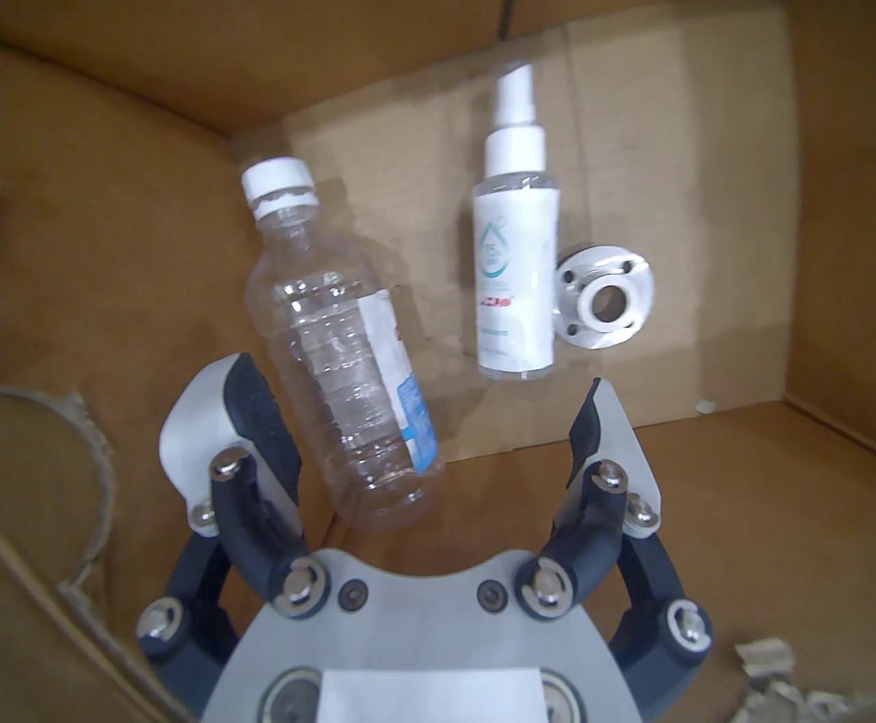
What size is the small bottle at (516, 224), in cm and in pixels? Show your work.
Actual size ≈ 14.4 cm
Endpoints: (516, 68), (516, 379)
Apparent size = 379 − 68 = 311 px
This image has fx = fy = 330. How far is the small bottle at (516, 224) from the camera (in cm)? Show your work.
Distance from the camera = focal length × actual size ÷ apparent size = 330 × 14.4 ÷ 311 = 15.3 cm
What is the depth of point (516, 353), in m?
0.169
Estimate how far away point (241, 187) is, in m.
0.179
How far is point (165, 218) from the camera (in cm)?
13.1
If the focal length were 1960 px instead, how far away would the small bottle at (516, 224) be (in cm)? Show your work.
Distance from the camera = focal length × actual size ÷ apparent size = 1960 × 14.4 ÷ 311 = 90.8 cm
